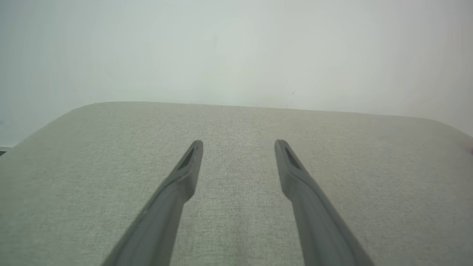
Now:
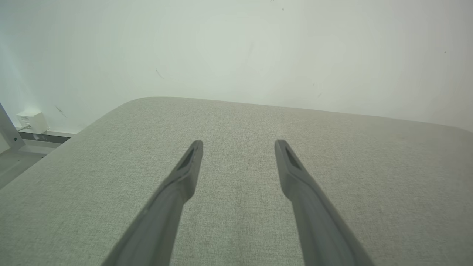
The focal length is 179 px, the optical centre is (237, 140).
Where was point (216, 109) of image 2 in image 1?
[176, 116]
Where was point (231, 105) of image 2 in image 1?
[195, 109]
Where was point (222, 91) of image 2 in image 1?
[188, 91]
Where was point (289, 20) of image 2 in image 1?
[257, 11]
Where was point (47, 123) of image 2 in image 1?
out of view
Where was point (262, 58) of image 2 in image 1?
[230, 54]
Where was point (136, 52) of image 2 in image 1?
[83, 50]
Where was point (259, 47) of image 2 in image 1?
[226, 41]
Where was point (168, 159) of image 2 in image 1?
[102, 190]
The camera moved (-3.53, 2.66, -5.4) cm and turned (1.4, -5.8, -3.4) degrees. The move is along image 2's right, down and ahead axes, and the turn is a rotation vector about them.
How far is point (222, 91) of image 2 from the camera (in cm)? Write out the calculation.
Same point in image 1: (188, 91)
Lens distortion: small
With the camera's turn undone = (188, 91) rotated by (-1.4, 5.8, 3.4) degrees = (210, 94)
Disparity in x = 210 − 222 = -12 px
Pixels from centre = 210 − 237 = -27 px
Depth = (focal length × move right − pixels from centre × move ahead) ÷ disparity = (179 × (-3.53) − (-27) × (-5.4)) ÷ (-12) = (-631.87 − 145.8) ÷ (-12) = -777.67 ÷ (-12) = 64.8 cm
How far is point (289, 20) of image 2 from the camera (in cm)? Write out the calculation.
Same point in image 1: (257, 11)
Lens distortion: small
With the camera's turn undone = (257, 11) rotated by (-1.4, 5.8, 3.4) degrees = (283, 17)
Disparity in x = 283 − 289 = -6 px, too small to triangulate
Estimated depth ≈ 53.5 cm
